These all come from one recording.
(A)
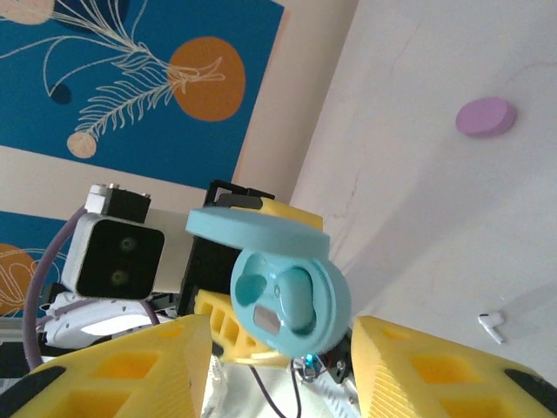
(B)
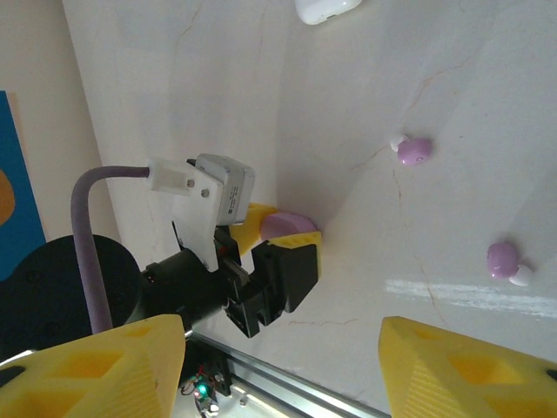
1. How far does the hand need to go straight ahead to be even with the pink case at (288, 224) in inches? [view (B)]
7.8in
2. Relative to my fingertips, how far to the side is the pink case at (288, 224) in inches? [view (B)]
right by 0.3in
